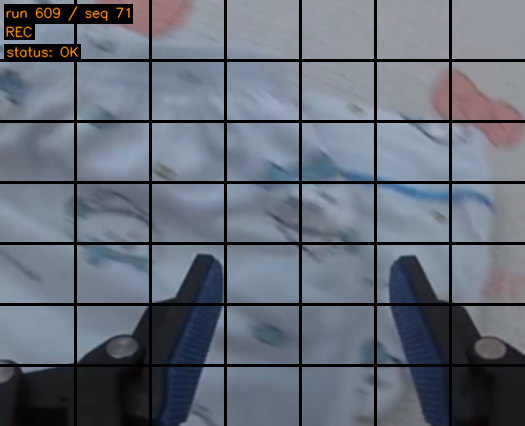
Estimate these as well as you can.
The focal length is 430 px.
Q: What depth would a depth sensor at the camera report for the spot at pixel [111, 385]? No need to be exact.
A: 7 cm
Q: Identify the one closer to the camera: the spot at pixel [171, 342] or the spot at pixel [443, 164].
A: The spot at pixel [171, 342]
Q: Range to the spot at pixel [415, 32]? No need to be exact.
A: 23 cm
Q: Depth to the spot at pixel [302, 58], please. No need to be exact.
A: 21 cm
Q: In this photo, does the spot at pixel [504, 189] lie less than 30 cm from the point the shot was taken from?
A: Yes
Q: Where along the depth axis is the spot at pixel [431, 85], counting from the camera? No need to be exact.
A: 21 cm
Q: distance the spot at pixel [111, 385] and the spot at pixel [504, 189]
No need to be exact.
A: 20 cm
